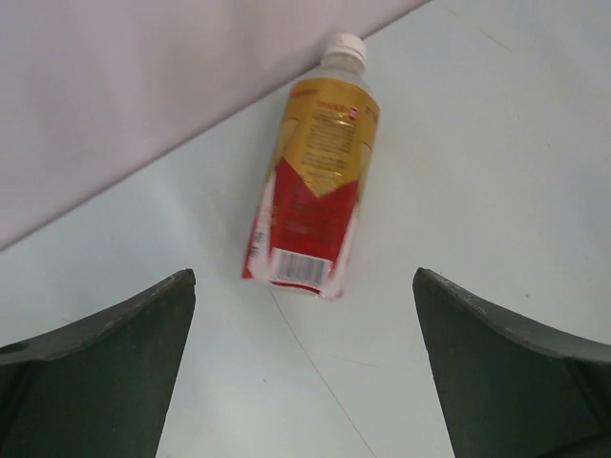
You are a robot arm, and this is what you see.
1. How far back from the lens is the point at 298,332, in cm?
The point at 298,332 sits about 27.2cm away.
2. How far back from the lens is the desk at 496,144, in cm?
The desk at 496,144 sits about 28.1cm away.
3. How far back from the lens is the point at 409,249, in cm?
The point at 409,249 sits about 27.5cm away.
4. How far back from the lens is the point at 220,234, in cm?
The point at 220,234 sits about 28.3cm away.
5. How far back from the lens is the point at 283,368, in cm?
The point at 283,368 sits about 26.9cm away.
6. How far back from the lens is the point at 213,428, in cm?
The point at 213,428 sits about 26.7cm away.
